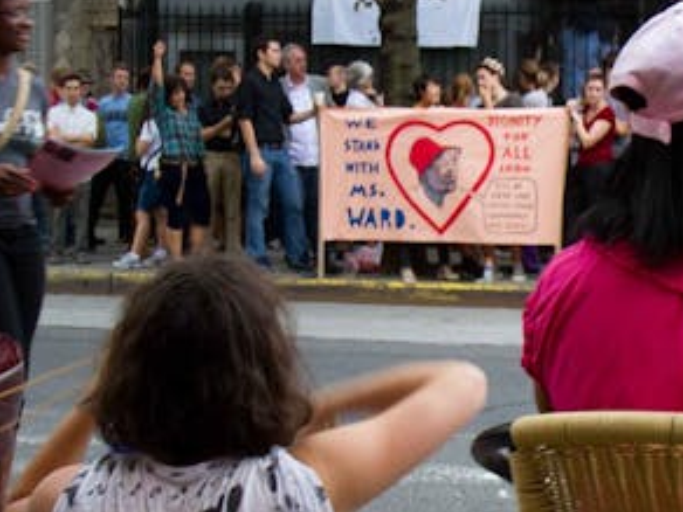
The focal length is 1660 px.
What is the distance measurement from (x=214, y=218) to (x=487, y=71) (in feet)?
8.93

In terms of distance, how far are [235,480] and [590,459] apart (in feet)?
1.55

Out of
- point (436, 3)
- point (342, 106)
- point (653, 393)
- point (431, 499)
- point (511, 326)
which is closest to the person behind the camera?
point (653, 393)

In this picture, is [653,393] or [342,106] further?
[342,106]

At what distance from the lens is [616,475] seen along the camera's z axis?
85.7 inches

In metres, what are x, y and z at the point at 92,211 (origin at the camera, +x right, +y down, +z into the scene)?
(-2.36, -0.43, 16.03)

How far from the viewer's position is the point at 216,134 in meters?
14.4

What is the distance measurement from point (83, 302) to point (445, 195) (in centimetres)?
295

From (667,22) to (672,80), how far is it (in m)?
0.11

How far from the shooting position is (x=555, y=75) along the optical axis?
1478cm

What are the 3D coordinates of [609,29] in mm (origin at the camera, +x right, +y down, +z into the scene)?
(3051, -2589, 18770)

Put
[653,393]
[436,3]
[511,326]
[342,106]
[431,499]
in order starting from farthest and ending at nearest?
[436,3]
[342,106]
[511,326]
[431,499]
[653,393]

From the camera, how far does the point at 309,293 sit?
1356 cm

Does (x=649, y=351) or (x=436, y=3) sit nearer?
(x=649, y=351)

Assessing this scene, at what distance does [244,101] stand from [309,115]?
67cm

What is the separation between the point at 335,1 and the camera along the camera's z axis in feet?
62.3

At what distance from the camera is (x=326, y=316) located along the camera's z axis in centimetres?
1231

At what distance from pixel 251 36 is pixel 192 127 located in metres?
5.21

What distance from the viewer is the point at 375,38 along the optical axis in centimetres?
1882

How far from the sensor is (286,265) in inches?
582

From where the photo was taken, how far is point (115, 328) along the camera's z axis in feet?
7.54

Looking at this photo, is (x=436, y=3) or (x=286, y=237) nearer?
(x=286, y=237)

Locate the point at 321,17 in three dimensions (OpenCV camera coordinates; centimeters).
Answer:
(-23, -273, 1906)
